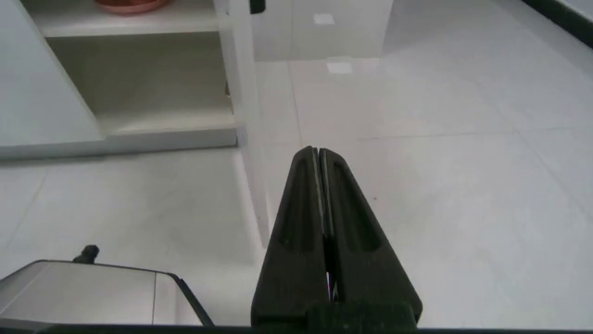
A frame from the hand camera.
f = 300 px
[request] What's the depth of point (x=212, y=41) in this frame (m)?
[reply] 1.11m
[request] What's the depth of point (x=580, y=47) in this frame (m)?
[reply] 1.38m
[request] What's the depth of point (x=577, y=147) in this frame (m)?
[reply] 1.00m
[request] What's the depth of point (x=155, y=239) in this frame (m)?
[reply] 0.77m
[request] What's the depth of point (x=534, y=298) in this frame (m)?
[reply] 0.70m
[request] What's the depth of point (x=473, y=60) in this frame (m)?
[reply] 1.31m
